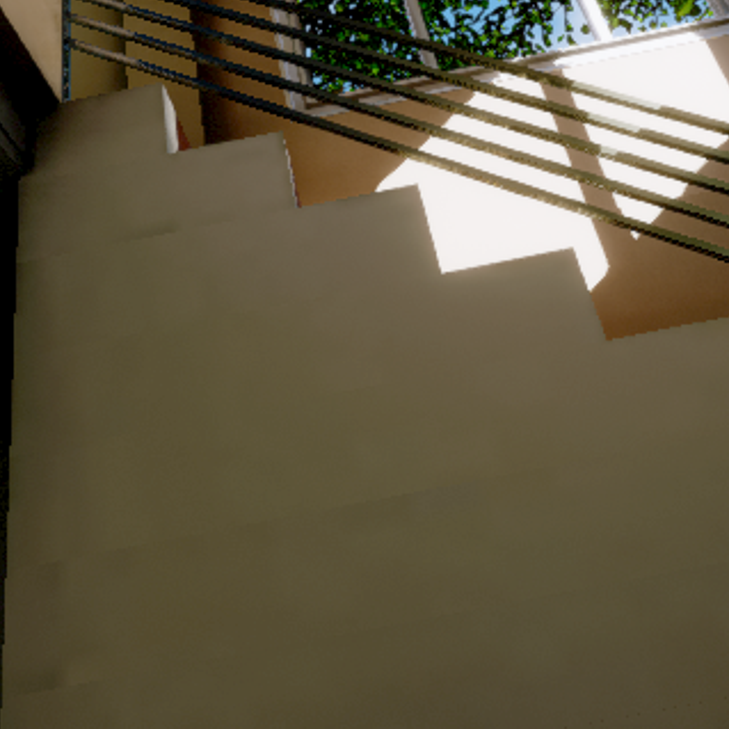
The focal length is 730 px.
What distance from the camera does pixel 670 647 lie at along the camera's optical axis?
119 centimetres

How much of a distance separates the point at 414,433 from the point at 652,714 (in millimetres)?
573

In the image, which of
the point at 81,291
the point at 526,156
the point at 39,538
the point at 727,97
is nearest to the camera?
the point at 39,538

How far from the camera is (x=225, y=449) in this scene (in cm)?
137

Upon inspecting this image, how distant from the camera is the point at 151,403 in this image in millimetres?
1419

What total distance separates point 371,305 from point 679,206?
69cm

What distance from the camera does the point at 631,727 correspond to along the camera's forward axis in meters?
1.15

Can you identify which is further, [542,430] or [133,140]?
[133,140]

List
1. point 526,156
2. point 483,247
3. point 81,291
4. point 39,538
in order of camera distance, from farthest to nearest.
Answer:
point 483,247 > point 526,156 > point 81,291 > point 39,538

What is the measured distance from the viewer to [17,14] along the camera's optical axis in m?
1.57

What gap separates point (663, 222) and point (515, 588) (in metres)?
1.84

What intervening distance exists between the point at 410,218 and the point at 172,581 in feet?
2.80

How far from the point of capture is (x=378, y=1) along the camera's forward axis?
12007 millimetres

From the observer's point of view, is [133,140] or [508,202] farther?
[508,202]

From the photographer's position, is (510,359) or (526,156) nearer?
(510,359)

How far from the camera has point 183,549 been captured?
1.30 meters

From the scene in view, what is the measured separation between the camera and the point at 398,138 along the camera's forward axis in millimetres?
2873

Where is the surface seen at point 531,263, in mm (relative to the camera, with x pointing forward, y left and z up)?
(1477, -333, 205)

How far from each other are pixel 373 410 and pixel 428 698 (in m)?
0.49

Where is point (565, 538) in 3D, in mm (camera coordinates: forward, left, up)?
(1268, -339, -292)

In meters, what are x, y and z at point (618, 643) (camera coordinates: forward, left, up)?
(1.20, -0.40, -0.44)

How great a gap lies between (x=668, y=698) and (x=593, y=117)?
1188mm

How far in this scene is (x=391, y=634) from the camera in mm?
1228
